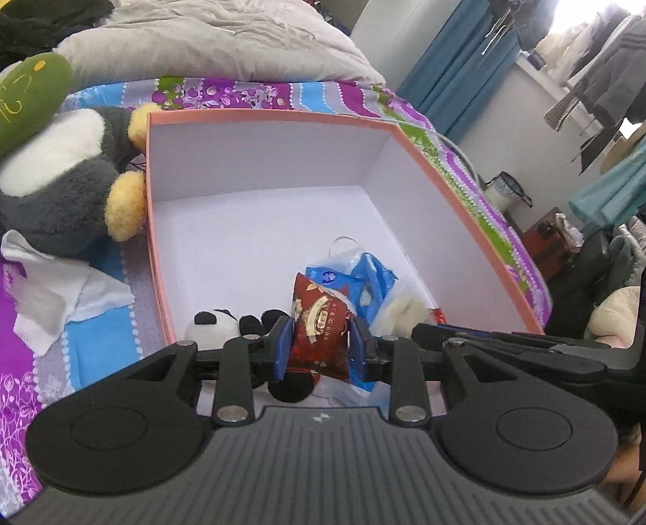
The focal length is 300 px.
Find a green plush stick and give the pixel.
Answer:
[28, 93]

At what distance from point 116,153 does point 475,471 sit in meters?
0.326

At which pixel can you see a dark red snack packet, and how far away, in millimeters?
[320, 327], 145 millimeters

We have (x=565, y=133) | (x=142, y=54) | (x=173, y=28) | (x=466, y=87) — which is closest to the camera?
(x=142, y=54)

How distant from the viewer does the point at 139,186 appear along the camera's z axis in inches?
8.28

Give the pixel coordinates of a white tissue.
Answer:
(47, 290)

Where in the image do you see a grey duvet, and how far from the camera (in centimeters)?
[209, 44], 40.4 centimeters

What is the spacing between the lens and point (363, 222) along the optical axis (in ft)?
1.328

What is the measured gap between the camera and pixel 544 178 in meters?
1.601

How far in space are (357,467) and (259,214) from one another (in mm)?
326

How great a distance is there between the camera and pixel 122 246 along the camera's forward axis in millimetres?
259

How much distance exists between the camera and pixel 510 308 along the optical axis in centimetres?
26.7

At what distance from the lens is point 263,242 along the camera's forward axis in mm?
330

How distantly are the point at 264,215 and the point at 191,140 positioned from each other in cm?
12.6

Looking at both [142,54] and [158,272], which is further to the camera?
[142,54]

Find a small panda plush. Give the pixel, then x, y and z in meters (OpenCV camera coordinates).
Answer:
[212,323], at (-0.075, 0.046, 0.194)

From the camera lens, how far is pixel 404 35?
157.4 centimetres

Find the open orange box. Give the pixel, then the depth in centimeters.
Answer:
[267, 118], 28.5 centimeters

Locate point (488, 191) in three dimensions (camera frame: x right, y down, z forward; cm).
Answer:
(109.1, -41.9, 175.0)

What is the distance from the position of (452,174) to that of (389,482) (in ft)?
2.202

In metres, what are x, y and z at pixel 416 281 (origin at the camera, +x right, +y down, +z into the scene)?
(0.121, 0.033, 0.376)

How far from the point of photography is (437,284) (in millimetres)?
353

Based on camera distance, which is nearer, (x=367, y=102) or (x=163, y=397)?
(x=163, y=397)
